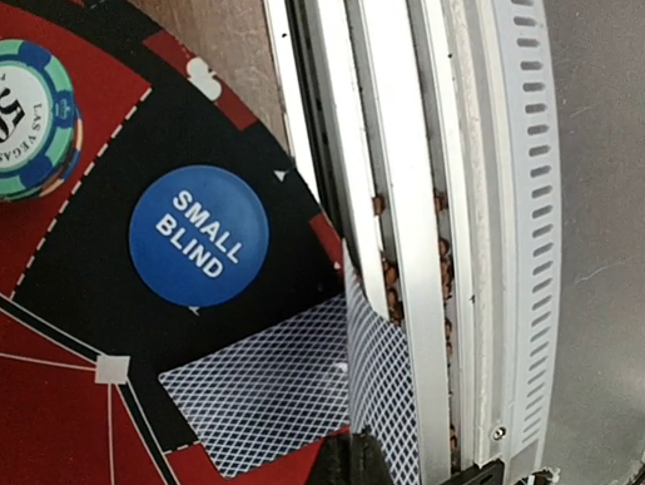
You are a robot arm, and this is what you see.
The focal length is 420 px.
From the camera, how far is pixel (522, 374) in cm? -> 22.7
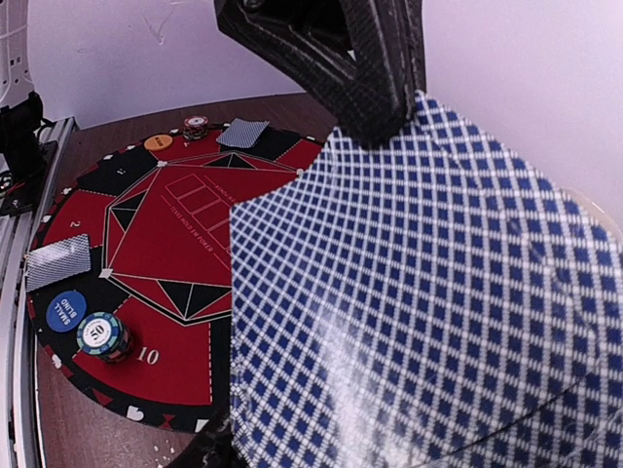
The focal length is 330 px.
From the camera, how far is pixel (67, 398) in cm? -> 20.1
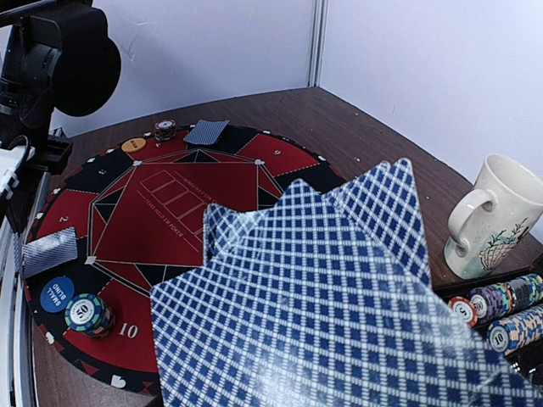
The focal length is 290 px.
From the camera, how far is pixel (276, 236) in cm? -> 7.8
